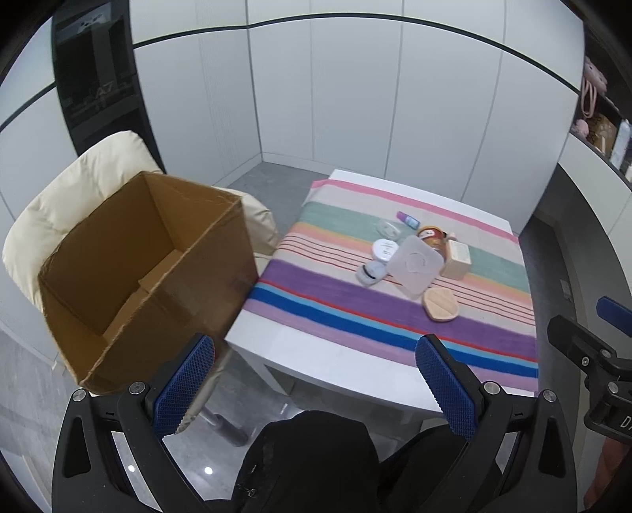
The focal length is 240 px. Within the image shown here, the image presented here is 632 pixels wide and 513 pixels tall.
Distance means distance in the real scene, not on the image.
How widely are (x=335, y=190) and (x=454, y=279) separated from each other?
0.352 metres

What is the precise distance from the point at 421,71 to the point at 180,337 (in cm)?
128.9

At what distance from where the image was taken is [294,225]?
0.502 m

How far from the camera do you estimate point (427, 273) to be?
0.364 meters

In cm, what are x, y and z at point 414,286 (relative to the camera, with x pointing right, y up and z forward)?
(16.5, -3.2, 37.3)

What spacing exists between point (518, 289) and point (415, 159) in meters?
0.976

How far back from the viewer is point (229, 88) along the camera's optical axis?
106.5cm

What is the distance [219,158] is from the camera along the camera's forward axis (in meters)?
1.280

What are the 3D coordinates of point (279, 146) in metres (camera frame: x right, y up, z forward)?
(-0.234, 0.819, 1.494)

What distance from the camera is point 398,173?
1.244 m

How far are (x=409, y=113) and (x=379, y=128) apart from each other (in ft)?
0.633

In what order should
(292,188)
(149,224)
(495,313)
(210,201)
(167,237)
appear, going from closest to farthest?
(210,201)
(495,313)
(149,224)
(167,237)
(292,188)

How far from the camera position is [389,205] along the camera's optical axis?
1.791 ft

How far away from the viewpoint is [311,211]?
53.0cm

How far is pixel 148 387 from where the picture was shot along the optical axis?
0.062 metres

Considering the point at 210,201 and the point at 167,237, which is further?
the point at 167,237

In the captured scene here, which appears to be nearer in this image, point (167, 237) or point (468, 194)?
point (167, 237)

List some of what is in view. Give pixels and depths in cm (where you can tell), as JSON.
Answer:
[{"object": "cream padded chair", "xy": [75, 190]}, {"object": "counter", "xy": [316, 355], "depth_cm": 33.1}, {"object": "open cardboard box", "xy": [130, 276], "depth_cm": 41.2}]
